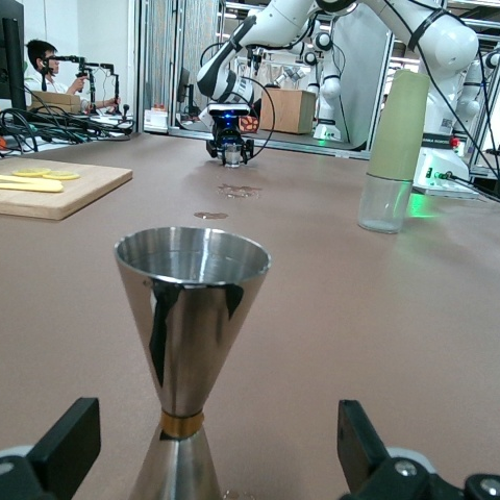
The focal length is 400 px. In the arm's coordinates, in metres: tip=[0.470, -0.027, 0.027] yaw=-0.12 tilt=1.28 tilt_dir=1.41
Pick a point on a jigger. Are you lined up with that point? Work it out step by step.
Jigger: pixel (181, 299)
Where the gripper would land if lowered straight down: (221, 407)
Offset right in the picture ~ -0.013 m
Offset up in the picture ~ -0.033 m (as if seen from straight overhead; perspective puts the point's pixel above the landing spot)
Picture right, in the arm's axes = (cos(yaw), sin(yaw)) = (cos(-0.12), sin(-0.12)) = (0.993, -0.120)
Picture up, in the arm's axes = (-sin(yaw), cos(yaw)) = (0.120, 0.993)
Move = offset right * picture right + offset up * picture up = -0.013 * (0.993, -0.120) + (-0.033) * (0.120, 0.993) = (-0.017, -0.031) m
Goal = tip + move = (0.470, -0.027) + (-0.017, -0.031) = (0.453, -0.058) m
Length of the move = sqrt((-0.017)**2 + (-0.031)**2) = 0.035 m
Lined up (within 0.02 m)? 0.035 >= 0.02, so no
